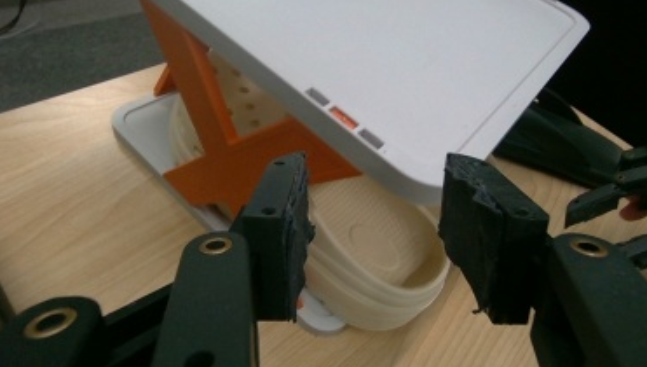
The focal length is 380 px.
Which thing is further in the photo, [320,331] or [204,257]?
[320,331]

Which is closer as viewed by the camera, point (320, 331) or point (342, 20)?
point (342, 20)

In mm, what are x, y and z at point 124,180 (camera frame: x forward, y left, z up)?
(299, 154, 2)

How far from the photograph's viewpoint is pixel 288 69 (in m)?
0.149

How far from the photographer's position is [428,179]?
0.424ft

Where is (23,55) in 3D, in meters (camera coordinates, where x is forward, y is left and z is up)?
(1.242, 0.963, 0.413)

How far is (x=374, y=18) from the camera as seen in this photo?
0.650 ft

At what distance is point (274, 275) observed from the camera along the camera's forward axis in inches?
3.02

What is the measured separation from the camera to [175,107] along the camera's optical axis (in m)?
0.306

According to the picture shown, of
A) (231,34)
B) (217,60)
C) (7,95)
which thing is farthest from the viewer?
(7,95)

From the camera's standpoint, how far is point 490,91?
17.9 cm

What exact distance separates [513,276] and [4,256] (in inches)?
11.81

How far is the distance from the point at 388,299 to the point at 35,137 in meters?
0.297

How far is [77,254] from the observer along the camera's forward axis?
259mm

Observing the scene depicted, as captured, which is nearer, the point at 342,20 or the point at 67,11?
the point at 342,20

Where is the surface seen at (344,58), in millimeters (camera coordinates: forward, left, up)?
(171, -10, 57)

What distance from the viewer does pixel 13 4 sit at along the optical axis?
1370 mm

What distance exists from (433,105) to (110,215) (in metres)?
0.240

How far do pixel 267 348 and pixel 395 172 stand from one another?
17.3 cm

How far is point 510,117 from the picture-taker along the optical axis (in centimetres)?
16.3

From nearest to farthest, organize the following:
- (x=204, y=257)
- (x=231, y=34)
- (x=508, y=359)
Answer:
(x=204, y=257) → (x=231, y=34) → (x=508, y=359)

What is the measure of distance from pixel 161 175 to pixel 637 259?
336 millimetres

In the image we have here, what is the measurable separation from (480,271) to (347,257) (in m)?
0.150
